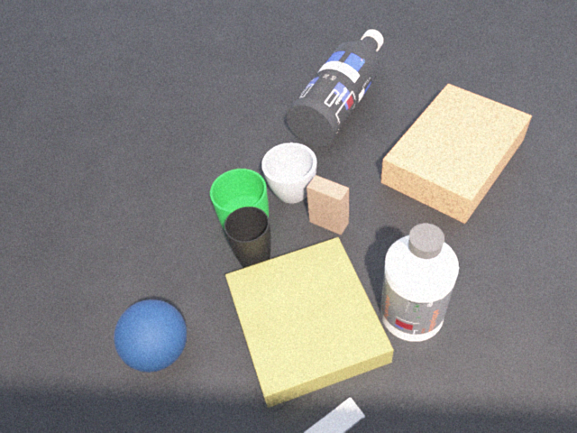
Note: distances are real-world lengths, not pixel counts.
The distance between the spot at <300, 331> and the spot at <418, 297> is 0.13 metres.
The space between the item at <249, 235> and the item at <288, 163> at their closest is 0.05 metres.
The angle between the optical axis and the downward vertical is 37 deg.
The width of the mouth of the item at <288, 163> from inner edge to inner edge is 0.06 metres.
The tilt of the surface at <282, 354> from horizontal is 0 deg.
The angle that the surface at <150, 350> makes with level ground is 52 deg.
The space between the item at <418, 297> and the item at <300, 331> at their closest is 0.01 metres.
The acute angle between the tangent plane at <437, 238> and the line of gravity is 90 deg.
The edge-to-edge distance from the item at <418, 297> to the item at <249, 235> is 0.13 metres.
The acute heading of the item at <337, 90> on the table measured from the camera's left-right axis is 61 deg.
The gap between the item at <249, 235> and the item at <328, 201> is 0.06 metres.
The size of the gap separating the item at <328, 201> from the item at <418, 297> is 0.09 metres.
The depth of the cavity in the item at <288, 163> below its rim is 0.04 metres.
